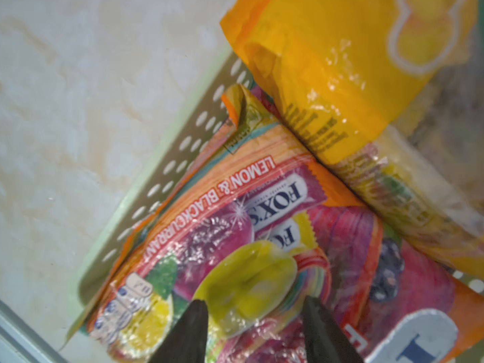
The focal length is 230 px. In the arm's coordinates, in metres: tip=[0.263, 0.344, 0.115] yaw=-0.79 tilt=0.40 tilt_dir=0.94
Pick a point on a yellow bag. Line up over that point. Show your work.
Yellow bag: at (407, 75)
Where the gripper would land: (257, 303)
Gap right in the picture ≈ 0.048 m
Gap up in the picture ≈ 0.081 m
Picture right, in the arm's axes = (cos(yaw), sin(yaw)) = (cos(-0.79), sin(-0.79)) = (0.704, -0.710)
Picture up, in the arm's axes = (-sin(yaw), cos(yaw)) = (0.710, 0.704)
Move = gap right * picture right + gap up * picture up = 0.048 * (0.704, -0.710) + 0.081 * (0.710, 0.704) = (0.091, 0.023) m
New position = tip + move = (0.263, 0.344) + (0.091, 0.023) = (0.354, 0.367) m
Length of the move = sqrt(0.091^2 + 0.023^2) = 0.094 m
Lined up before moving (within 0.02 m)? 0.094 >= 0.02, so no
